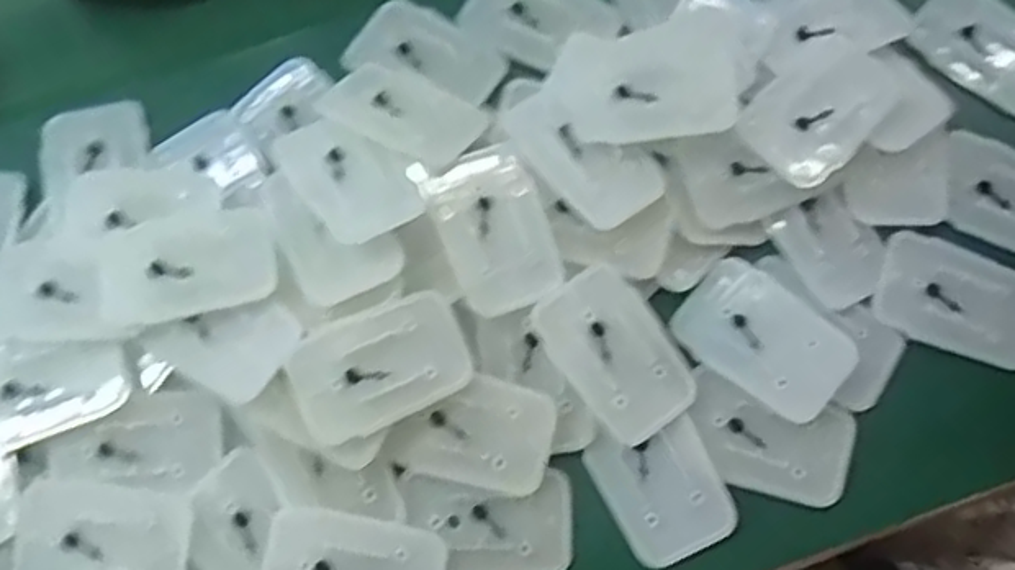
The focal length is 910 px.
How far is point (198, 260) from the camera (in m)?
0.371
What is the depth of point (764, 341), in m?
0.378
